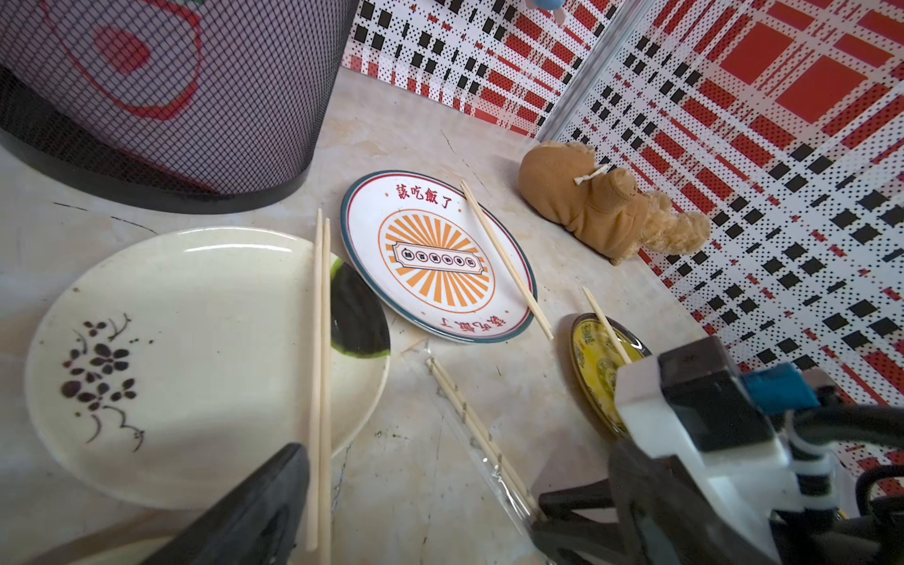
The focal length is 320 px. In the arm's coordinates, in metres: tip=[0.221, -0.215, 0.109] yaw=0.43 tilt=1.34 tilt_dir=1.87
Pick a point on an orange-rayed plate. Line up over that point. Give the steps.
Orange-rayed plate: at (364, 215)
Where the gripper would land: (360, 535)
Error right in the image ≈ -0.049 m
Error up in the image ≈ 0.210 m
Image right, in the arm's axes = (cos(yaw), sin(yaw)) = (cos(0.43), sin(0.43)) = (0.909, 0.417)
Image up, in the arm's axes = (-sin(yaw), cos(yaw)) = (-0.417, 0.909)
Move = error right × image right + error up × image up = -0.049 × (0.909, 0.417) + 0.210 × (-0.417, 0.909) = (-0.132, 0.170) m
Goal = tip + move = (0.221, -0.215) + (-0.132, 0.170) = (0.089, -0.045) m
Length of the move = √((-0.132)² + 0.170²) = 0.215 m
Lined up before the move (within 0.02 m)? 0.215 ≥ 0.02, so no
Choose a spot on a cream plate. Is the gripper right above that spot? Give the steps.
Cream plate: at (196, 318)
Where the gripper would land: (360, 535)
Error right in the image ≈ -0.112 m
Error up in the image ≈ 0.080 m
Image right, in the arm's axes = (cos(yaw), sin(yaw)) = (cos(0.43), sin(0.43)) = (0.909, 0.417)
Image up, in the arm's axes = (-sin(yaw), cos(yaw)) = (-0.417, 0.909)
Move = error right × image right + error up × image up = -0.112 × (0.909, 0.417) + 0.080 × (-0.417, 0.909) = (-0.135, 0.026) m
Goal = tip + move = (0.221, -0.215) + (-0.135, 0.026) = (0.086, -0.189) m
Length of the move = √((-0.135)² + 0.026²) = 0.137 m
Lined up (within 0.02 m)? 0.137 ≥ 0.02, so no
